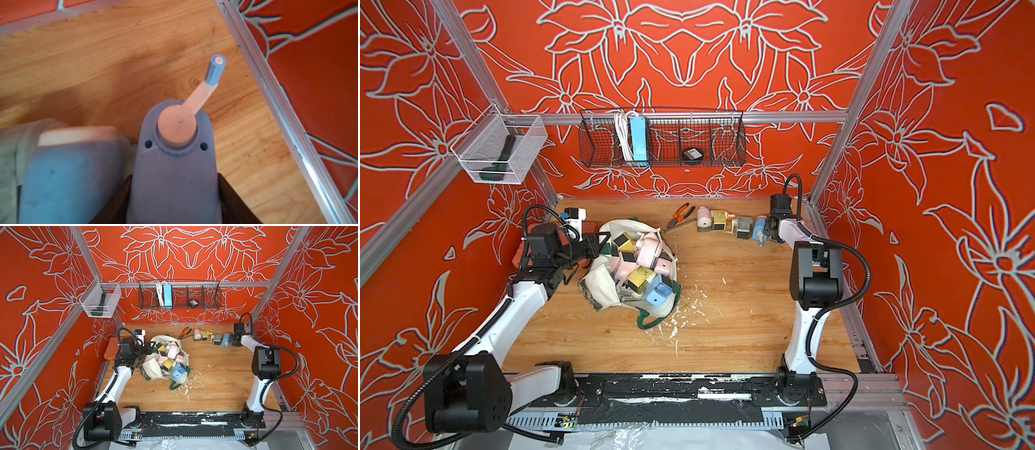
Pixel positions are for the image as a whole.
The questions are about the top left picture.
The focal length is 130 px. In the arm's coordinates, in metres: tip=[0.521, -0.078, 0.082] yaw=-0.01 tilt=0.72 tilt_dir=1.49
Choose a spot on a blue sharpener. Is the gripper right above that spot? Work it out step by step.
Blue sharpener: pixel (174, 165)
Spot straight below the gripper: (173, 166)
Error right in the image ≈ -0.002 m
Error up in the image ≈ 0.013 m
Image right, in the arm's axes = (cos(yaw), sin(yaw)) = (cos(-0.01), sin(-0.01)) = (1.000, -0.010)
Image up, in the arm's axes = (-sin(yaw), cos(yaw)) = (0.010, 1.000)
Move = error right × image right + error up × image up = -0.002 × (1.000, -0.010) + 0.013 × (0.010, 1.000) = (-0.002, 0.013) m
Goal = tip + move = (0.521, -0.078) + (-0.002, 0.013) = (0.519, -0.065) m
Distance to move = √((-0.002)² + 0.013²) = 0.013 m
Lined up (within 0.02 m)? 0.013 < 0.02, so yes
